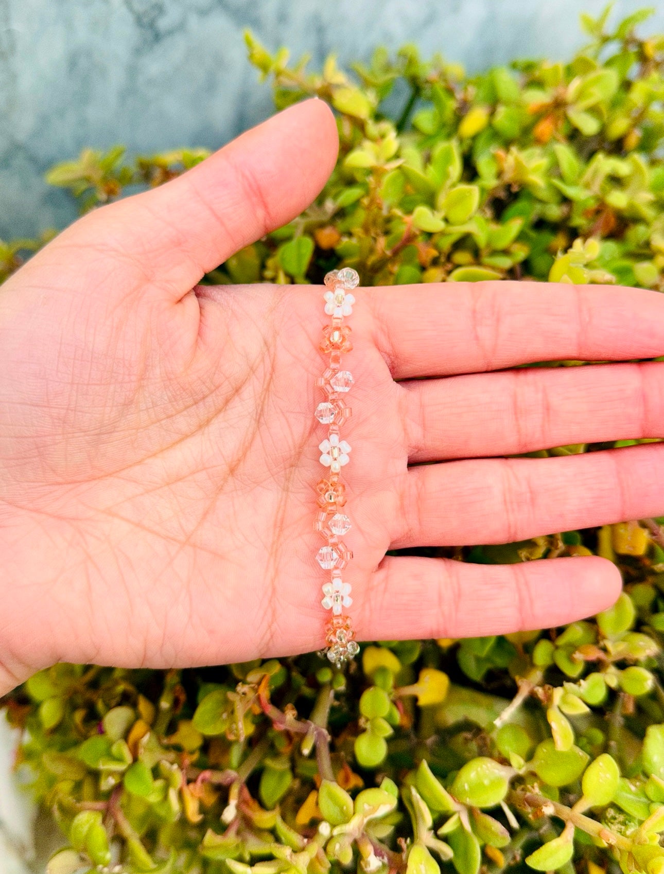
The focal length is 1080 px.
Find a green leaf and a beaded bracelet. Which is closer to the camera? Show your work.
Green leaf: at (481, 782), depth ≈ 21.6 cm
Beaded bracelet: at (335, 463), depth ≈ 23.9 cm
Comparison: 21.6 < 23.9
Closer: green leaf
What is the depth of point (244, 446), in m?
0.241
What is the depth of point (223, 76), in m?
0.295
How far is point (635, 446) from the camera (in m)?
0.249
